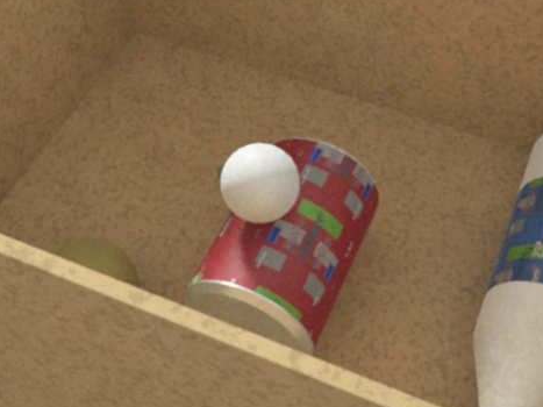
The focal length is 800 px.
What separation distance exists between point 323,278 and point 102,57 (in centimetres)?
26.4

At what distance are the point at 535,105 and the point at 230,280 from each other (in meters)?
0.235

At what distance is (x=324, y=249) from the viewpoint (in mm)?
411

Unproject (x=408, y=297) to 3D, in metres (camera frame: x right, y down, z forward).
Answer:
(0.081, 0.055, 0.467)

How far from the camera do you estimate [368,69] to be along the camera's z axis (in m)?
0.533

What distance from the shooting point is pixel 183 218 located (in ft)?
1.654

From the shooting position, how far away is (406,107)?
546 mm

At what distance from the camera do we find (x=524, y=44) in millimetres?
464

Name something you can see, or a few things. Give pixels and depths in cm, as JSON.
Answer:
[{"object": "can", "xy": [291, 251], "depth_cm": 40.1}, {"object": "ball", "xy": [259, 183], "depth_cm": 38.1}]

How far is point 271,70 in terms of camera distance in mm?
575

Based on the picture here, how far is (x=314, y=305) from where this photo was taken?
1.315 feet

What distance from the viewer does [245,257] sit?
1.307 ft

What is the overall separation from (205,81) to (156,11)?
2.50 inches

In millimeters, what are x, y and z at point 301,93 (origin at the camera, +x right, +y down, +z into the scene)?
(22, -78, 565)
